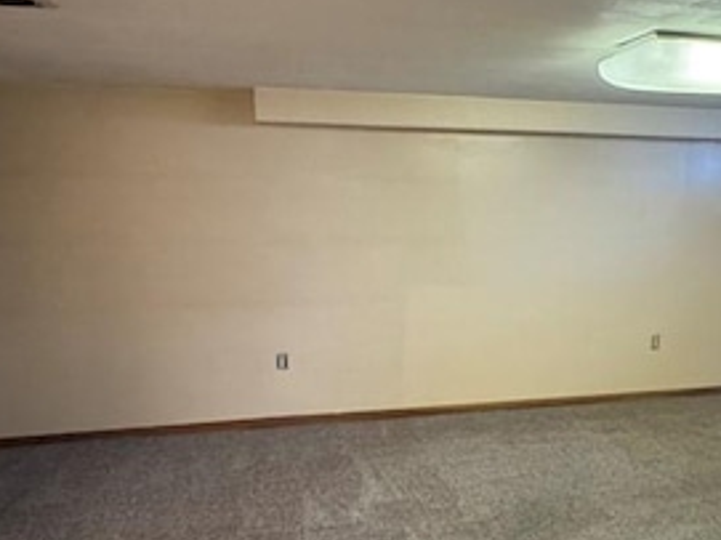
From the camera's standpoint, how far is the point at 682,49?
2.00 metres

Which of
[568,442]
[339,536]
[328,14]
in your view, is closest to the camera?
[328,14]

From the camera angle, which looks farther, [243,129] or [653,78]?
[243,129]

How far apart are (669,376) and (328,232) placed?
2.82 meters

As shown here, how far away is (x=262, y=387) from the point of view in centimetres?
473

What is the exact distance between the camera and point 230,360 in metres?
4.67

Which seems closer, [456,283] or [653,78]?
[653,78]

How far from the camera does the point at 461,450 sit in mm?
4174

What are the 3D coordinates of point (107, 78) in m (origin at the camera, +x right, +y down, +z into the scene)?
(-1.26, -1.01, 3.93)

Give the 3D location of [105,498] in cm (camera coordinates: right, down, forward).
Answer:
(-123, 116, 383)

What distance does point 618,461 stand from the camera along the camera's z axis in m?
3.91

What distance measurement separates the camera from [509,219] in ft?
15.3

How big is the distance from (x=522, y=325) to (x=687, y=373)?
1.45 m

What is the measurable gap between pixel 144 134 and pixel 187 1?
2.51m

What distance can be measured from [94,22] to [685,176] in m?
4.03

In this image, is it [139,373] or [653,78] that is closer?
[653,78]

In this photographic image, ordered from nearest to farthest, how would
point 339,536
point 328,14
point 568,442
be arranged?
point 328,14
point 339,536
point 568,442

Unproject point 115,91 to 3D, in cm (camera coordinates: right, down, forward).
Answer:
(-135, -104, 434)

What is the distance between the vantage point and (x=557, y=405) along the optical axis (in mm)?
4886

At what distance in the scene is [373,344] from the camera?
4755mm

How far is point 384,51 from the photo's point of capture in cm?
269

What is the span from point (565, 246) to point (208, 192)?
240 centimetres

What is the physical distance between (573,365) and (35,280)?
352 cm
